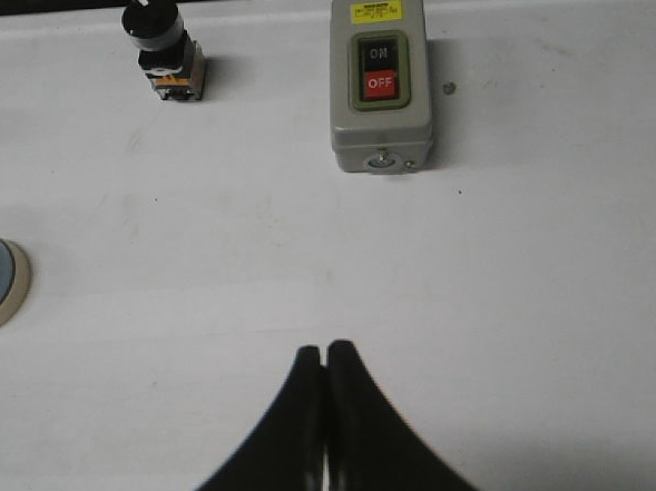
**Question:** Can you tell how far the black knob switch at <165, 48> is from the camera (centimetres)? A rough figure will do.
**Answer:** Depth: 33 cm.

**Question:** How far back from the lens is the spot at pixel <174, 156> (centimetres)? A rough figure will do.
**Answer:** I'd say 37 cm.

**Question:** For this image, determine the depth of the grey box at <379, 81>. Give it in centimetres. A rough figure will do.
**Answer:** The camera is 31 cm from the grey box at <379, 81>.

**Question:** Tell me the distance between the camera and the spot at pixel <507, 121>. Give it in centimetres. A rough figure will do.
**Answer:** Estimated at 35 cm.

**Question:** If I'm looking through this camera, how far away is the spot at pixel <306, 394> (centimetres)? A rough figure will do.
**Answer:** Approximately 9 cm.

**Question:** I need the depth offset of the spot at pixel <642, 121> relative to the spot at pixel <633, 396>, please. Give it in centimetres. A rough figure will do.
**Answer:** Approximately 6 cm.

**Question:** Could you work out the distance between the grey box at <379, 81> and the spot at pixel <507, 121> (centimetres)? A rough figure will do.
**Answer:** roughly 10 cm

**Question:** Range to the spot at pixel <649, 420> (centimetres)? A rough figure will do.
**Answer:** Depth: 28 cm.

